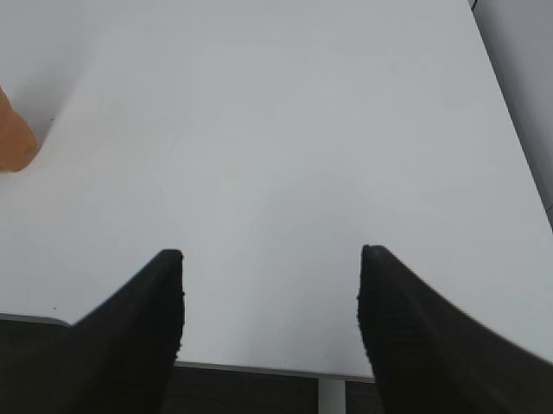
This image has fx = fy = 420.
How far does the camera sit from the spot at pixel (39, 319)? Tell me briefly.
347 mm from the camera.
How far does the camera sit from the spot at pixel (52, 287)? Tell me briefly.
359 mm from the camera.
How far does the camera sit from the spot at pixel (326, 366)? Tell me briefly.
334 mm from the camera.
